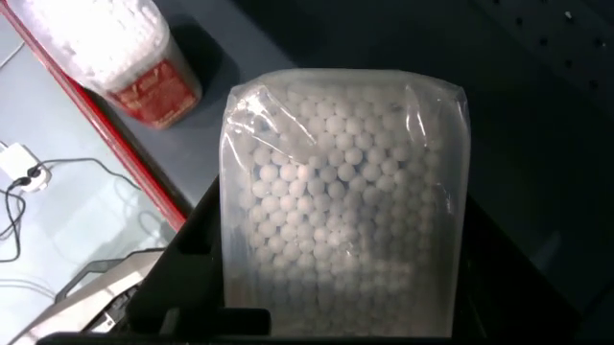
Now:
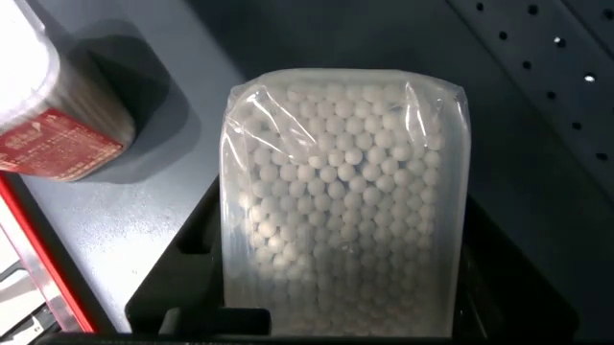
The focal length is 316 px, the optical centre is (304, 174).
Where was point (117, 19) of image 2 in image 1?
[178, 15]
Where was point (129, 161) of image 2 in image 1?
[200, 111]
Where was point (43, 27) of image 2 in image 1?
[156, 8]
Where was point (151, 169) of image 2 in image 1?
[217, 115]
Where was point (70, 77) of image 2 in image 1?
[172, 39]
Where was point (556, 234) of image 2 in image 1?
[539, 130]
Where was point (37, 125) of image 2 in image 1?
[156, 71]
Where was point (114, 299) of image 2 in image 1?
hidden
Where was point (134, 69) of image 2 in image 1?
[195, 48]
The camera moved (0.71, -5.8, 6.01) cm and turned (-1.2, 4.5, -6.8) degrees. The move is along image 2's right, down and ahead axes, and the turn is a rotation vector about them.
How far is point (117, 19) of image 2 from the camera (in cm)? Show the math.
Match in image 1: (178, 15)
Lens distortion: small
Corrected for the turn = (178, 15) rotated by (1.2, -4.5, 6.8) degrees = (168, -15)
Parallax in x = 168 - 117 = 51 px
Pixels from centre = 168 - 304 = -136 px
Depth = (focal length × move right - pixels from centre × move ahead) / parallax = (316 × 0.71 - (-136) × 6.01) / 51 = (224.36 - (-817.36)) / 51 = 1041.72 / 51 = 20.4 cm
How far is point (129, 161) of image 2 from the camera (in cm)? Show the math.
Match in image 1: (200, 111)
Lens distortion: small
Corrected for the turn = (200, 111) rotated by (1.2, -4.5, 6.8) degrees = (180, 88)
Parallax in y = 88 - 161 = -73 px
Pixels from centre = 88 - 174 = -86 px
Depth = (focal length × move down - pixels from centre × move ahead) / parallax = (316 × (-5.8) - (-86) × 6.01) / (-73) = (-1832.8 - (-516.86)) / (-73) = -1315.94 / (-73) = 18.0 cm
